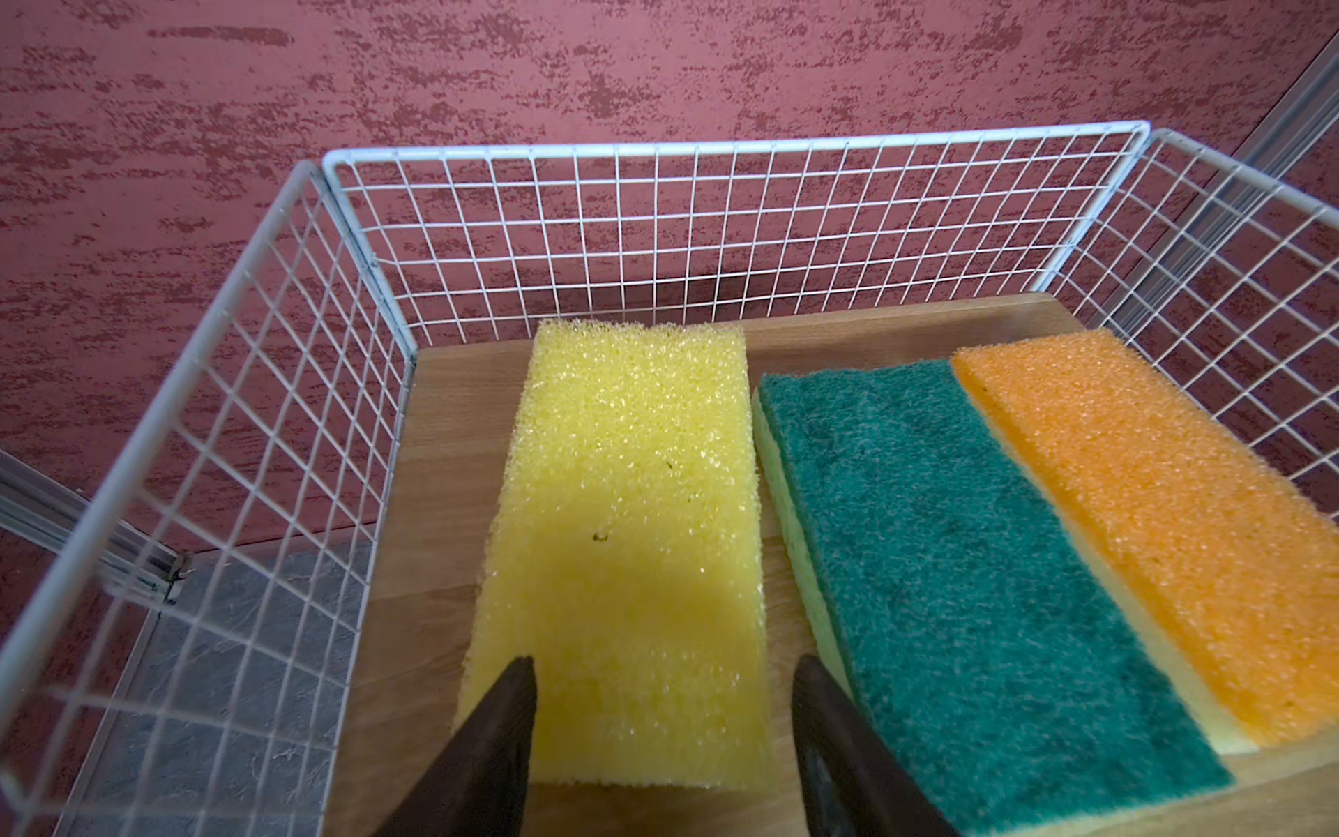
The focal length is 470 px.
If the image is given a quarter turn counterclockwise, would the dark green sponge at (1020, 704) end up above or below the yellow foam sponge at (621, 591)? above
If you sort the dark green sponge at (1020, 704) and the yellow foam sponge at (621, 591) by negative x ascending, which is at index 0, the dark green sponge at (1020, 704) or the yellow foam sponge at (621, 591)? the dark green sponge
